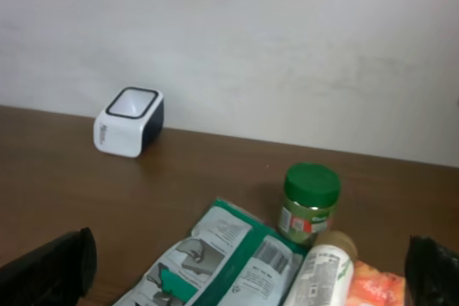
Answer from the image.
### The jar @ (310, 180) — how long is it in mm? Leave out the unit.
98

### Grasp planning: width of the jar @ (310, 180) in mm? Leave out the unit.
60

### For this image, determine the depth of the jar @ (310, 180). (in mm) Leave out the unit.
365

